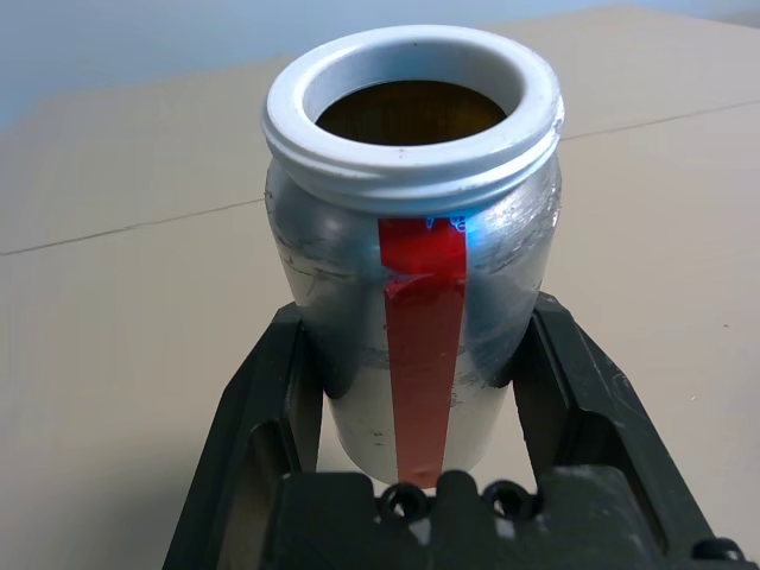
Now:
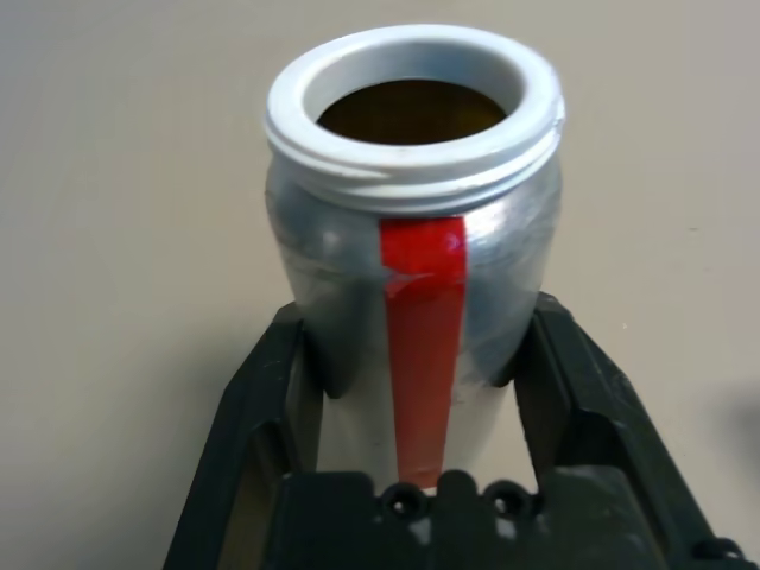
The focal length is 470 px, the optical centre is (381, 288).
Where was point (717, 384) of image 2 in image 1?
out of view
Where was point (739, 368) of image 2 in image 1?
out of view
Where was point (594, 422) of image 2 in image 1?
on the gripper
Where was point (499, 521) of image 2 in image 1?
on the gripper
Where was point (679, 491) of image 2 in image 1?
on the gripper
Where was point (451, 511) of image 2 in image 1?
on the gripper
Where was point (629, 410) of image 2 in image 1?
on the gripper
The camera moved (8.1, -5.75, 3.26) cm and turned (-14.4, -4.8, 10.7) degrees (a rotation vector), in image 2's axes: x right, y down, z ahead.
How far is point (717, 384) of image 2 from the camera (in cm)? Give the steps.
Match in image 1: out of view, so can't triangulate
Depth ≈ 16.2 cm
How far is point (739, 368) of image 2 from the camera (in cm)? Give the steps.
Match in image 1: out of view, so can't triangulate
Depth ≈ 16.3 cm
